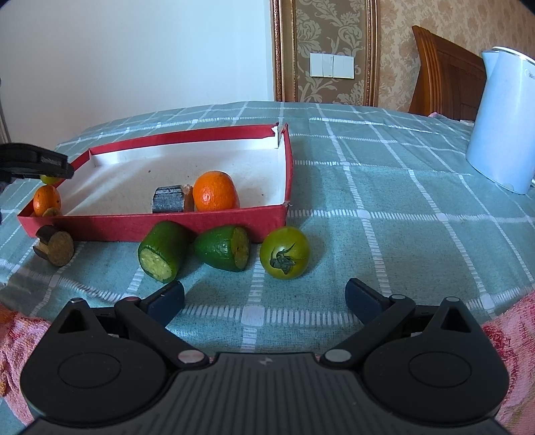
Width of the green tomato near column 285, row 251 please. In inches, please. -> Maybe 1.2 in.
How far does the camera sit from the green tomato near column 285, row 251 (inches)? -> Around 5.8 in.
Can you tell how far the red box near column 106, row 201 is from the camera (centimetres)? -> Approximately 25.0 cm.
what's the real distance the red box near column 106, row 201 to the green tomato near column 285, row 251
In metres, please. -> That's roughly 0.225 m.
